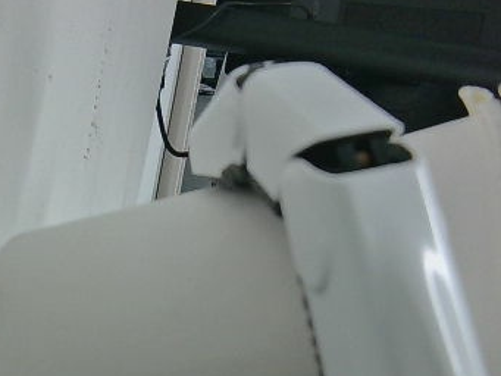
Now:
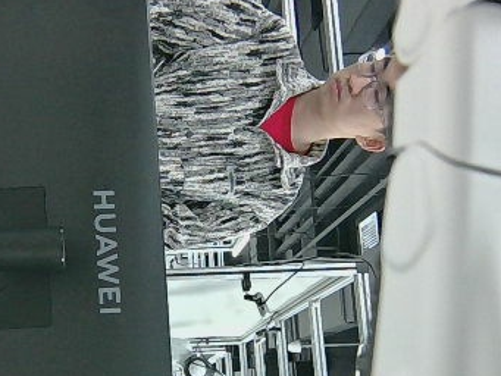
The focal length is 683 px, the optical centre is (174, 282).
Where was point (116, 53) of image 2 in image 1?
out of view
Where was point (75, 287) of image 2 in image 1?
hidden
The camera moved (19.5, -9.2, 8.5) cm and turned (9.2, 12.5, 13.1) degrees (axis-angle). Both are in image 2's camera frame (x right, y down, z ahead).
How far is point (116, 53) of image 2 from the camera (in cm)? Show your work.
In image 1: out of view, so can't triangulate
Depth by eye ≈ 59.7 cm
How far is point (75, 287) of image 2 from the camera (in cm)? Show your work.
In image 1: hidden, so can't triangulate
Depth by eye ≈ 57.8 cm
